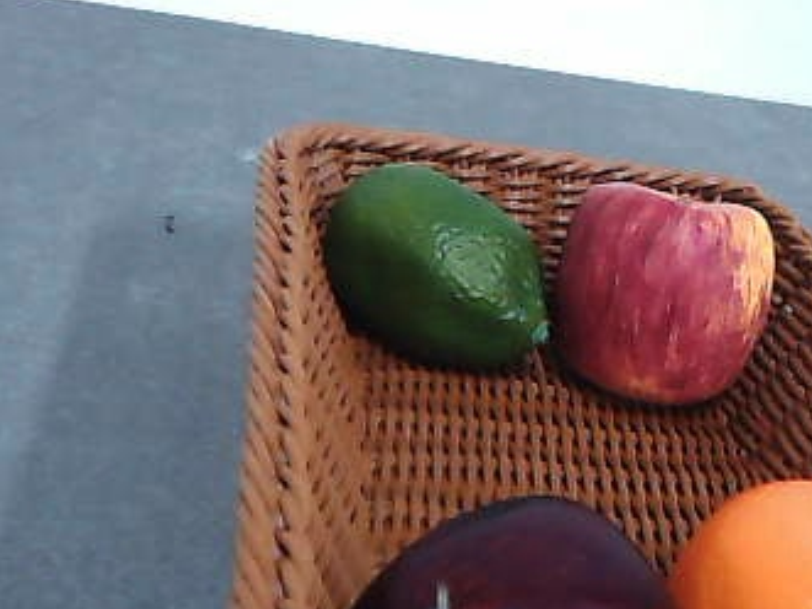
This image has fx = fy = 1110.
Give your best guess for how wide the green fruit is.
roughly 0.058 m

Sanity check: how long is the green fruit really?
0.083 m or so.

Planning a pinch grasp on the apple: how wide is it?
My estimate is 0.068 m.

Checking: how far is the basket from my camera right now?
That's 0.216 m.

